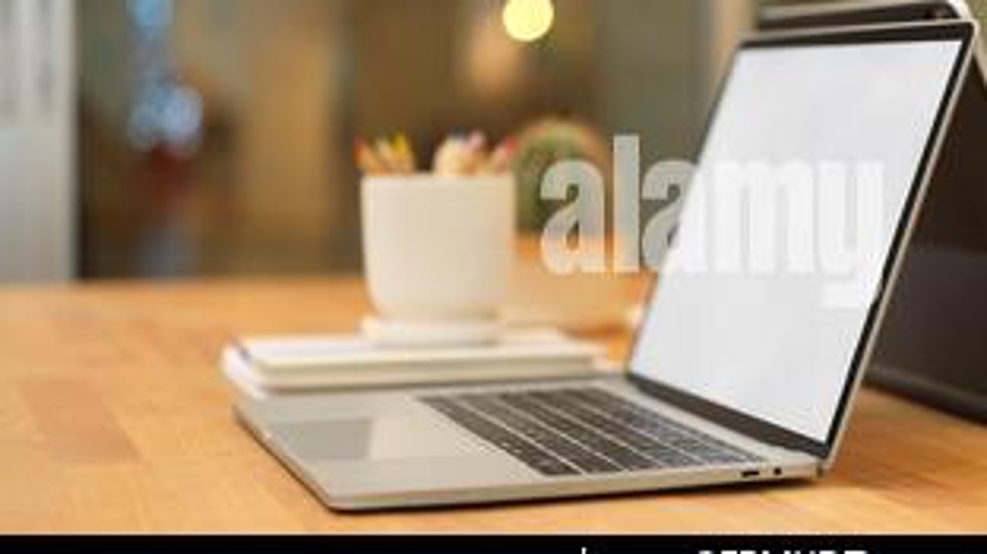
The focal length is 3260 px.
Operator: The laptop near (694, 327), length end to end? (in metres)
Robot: about 0.354 metres
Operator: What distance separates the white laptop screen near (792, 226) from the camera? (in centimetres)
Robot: about 147.7 centimetres
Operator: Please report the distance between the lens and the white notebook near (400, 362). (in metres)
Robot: about 1.648 metres
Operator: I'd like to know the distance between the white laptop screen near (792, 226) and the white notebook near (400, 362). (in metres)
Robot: about 0.267 metres
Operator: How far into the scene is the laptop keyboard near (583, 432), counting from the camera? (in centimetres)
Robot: about 145.1 centimetres
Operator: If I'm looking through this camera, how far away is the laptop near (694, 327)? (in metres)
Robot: about 1.559 metres
